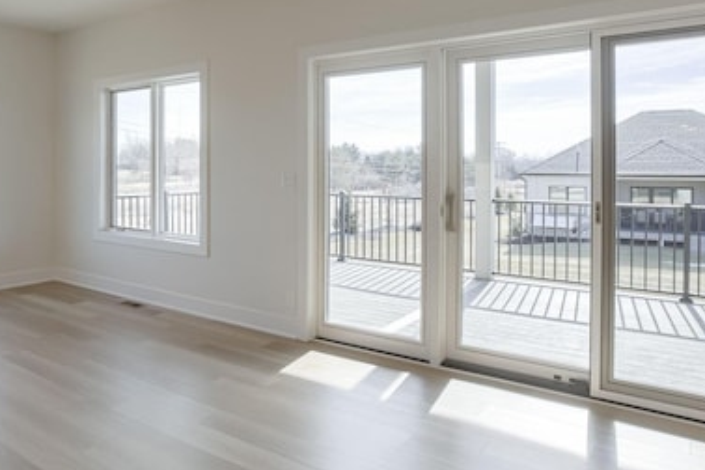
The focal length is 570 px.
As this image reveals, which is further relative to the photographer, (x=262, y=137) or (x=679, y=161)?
(x=262, y=137)

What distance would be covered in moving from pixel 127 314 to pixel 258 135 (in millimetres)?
1948

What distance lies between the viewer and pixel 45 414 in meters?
2.81

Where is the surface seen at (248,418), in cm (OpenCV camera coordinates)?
(-55, 93, 295)

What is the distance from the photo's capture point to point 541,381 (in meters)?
3.65

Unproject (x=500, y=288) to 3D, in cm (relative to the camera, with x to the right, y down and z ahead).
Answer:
(92, 32, 386)

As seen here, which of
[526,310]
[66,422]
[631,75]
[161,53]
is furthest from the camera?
[161,53]

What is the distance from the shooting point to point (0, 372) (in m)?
3.32

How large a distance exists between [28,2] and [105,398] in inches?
143

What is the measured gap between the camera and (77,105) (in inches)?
220

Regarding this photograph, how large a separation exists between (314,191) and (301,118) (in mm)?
552

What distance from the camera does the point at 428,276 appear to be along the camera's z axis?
3894 mm

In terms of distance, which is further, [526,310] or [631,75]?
[526,310]

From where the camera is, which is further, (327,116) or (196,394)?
(327,116)

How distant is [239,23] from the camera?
4.36m

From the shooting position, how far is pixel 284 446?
270 centimetres

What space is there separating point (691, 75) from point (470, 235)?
1.45 metres

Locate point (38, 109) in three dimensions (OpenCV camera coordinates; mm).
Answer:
(-3424, -1364, 5651)

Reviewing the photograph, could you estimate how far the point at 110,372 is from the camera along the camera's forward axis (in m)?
3.45

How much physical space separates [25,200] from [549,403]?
526 centimetres

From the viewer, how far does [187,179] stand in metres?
4.99

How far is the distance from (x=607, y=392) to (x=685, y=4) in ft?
6.77

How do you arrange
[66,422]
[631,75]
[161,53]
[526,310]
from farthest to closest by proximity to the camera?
[161,53] → [526,310] → [631,75] → [66,422]
